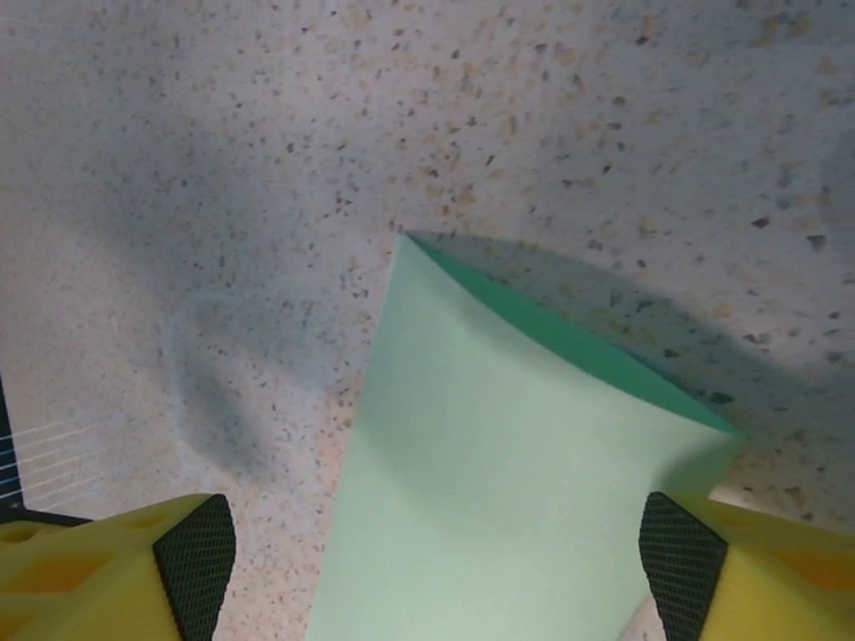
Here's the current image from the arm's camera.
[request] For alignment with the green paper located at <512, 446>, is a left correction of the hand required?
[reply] no
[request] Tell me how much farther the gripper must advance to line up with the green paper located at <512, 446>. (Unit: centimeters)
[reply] about 2.8 cm
